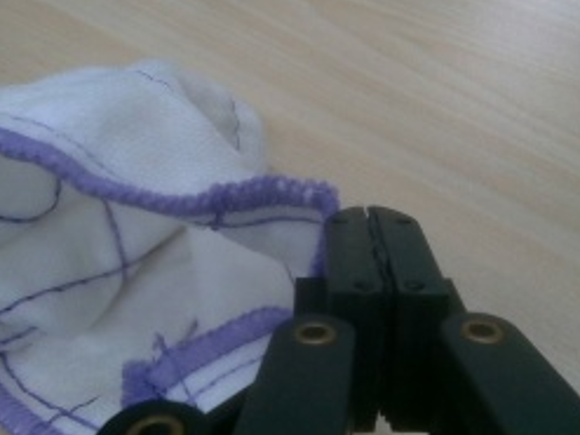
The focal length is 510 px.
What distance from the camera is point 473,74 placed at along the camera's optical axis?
0.641 ft

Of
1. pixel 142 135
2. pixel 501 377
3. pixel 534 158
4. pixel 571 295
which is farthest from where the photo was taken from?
pixel 534 158

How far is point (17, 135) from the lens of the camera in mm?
95

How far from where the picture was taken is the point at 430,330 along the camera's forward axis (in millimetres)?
76

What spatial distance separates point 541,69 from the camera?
0.635ft

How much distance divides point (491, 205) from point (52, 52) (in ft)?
0.618

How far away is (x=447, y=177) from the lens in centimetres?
17.3

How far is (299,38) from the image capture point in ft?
0.698

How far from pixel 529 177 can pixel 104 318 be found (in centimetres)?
14.2

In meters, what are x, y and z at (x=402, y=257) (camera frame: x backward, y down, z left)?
(-0.087, 0.007, -0.019)

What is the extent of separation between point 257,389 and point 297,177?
124 mm

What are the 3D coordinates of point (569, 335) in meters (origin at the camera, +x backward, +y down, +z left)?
(-0.143, 0.034, -0.081)

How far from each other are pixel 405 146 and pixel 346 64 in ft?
0.152

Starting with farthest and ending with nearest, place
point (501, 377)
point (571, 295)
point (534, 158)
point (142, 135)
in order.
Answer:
point (534, 158) > point (571, 295) > point (142, 135) > point (501, 377)

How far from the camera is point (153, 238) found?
138 mm

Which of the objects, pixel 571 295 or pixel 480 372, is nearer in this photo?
pixel 480 372

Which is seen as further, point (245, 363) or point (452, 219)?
point (452, 219)

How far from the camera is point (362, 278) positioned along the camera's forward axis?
80mm

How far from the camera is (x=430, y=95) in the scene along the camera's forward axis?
0.192 metres

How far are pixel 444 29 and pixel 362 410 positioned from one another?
0.178 metres

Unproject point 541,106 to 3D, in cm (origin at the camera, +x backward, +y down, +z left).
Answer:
(-18.4, -4.1, -9.4)

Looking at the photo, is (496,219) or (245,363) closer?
(245,363)

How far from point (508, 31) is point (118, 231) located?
6.79 inches
